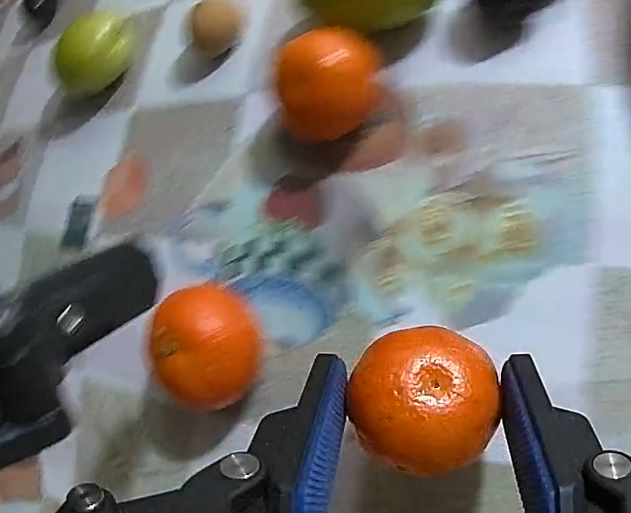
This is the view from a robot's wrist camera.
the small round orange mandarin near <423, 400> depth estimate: 107 millimeters
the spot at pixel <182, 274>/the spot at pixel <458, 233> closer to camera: the spot at pixel <458, 233>
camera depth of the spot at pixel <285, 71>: 160 millimeters
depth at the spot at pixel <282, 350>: 174 millimeters
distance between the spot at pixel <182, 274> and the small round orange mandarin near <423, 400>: 119 millimeters
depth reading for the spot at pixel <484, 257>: 152 millimeters
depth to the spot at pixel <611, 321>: 132 millimeters
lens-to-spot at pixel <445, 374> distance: 108 millimeters
